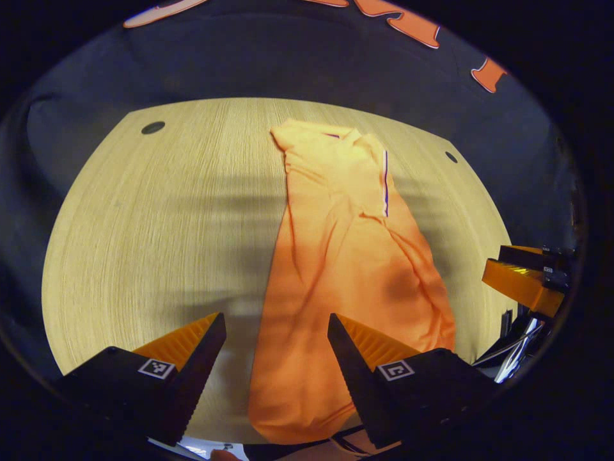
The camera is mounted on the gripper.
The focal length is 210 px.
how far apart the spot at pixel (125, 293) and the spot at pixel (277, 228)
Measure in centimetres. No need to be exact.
23 centimetres
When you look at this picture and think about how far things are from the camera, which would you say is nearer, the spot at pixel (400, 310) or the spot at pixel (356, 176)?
The spot at pixel (400, 310)
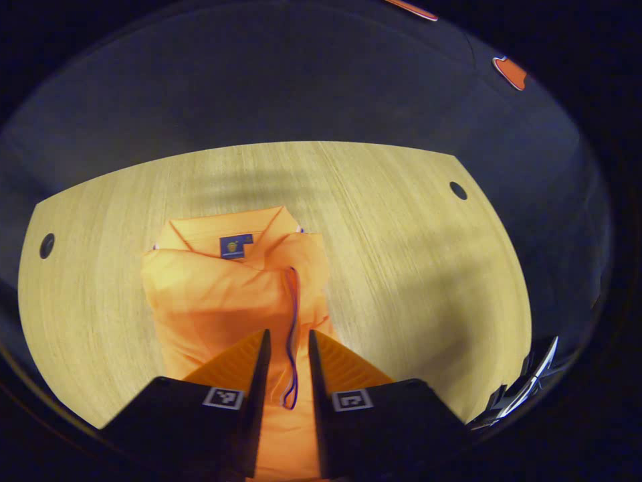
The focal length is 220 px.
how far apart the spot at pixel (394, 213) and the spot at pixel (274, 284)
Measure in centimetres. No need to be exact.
23 centimetres
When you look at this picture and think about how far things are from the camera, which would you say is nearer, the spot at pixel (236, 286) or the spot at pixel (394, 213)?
The spot at pixel (236, 286)
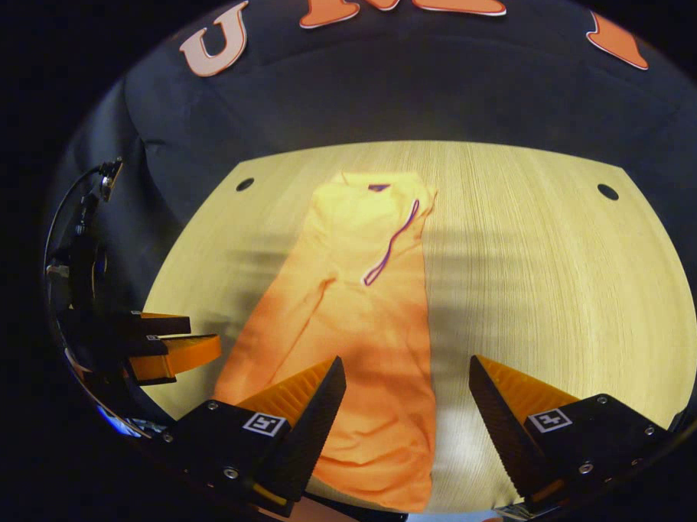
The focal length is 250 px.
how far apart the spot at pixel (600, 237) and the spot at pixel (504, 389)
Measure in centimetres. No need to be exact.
32 centimetres
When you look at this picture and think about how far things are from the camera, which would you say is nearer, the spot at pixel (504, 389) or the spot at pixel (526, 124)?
The spot at pixel (504, 389)
